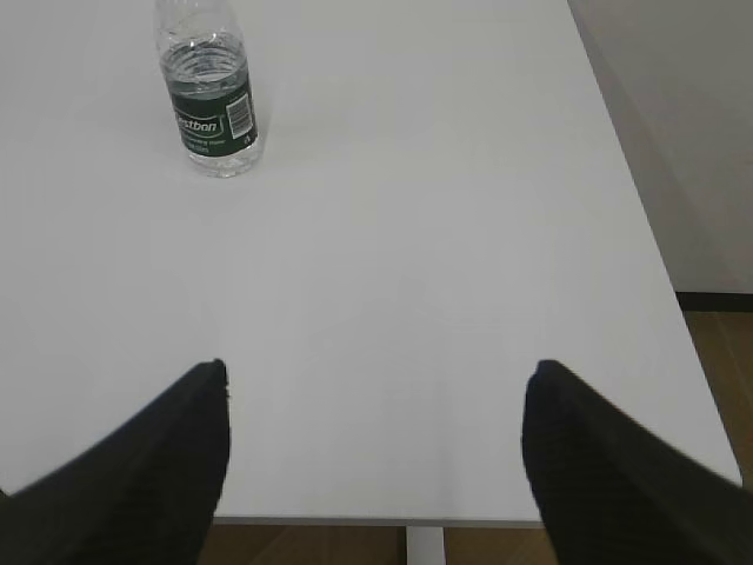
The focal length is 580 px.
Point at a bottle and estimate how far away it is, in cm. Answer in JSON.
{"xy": [200, 38], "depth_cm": 38.2}
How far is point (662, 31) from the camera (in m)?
0.757
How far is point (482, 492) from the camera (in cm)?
32.3
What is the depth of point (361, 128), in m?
0.507
